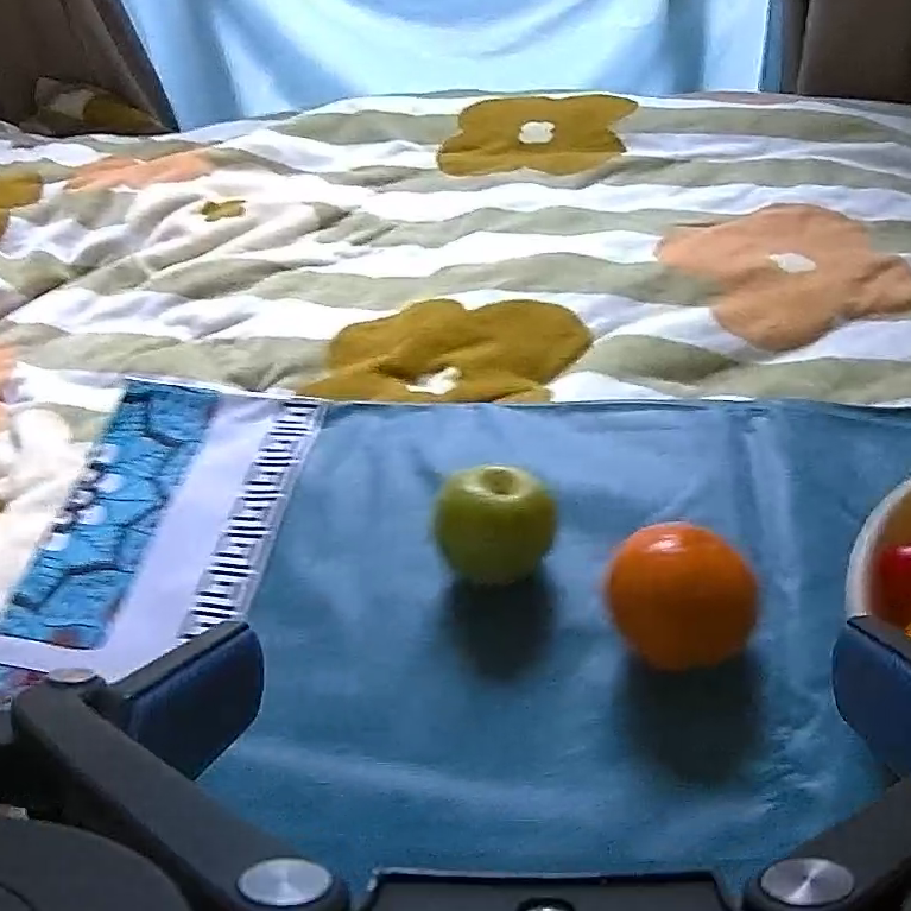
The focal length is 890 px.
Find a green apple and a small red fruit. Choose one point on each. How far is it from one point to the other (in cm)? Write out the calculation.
Green apple: at (492, 527), depth ≈ 35.6 cm
Small red fruit: at (908, 576), depth ≈ 33.3 cm
Offset across the image ≈ 16.8 cm
Depth offset = 35.6 − 33.3 = 2.3 cm
Distance = √(offset across the image² + depth offset²) = √(16.8² + 2.3²) = 17.0 cm
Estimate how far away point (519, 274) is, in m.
0.926
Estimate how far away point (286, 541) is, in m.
0.405
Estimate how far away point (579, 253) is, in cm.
95.3
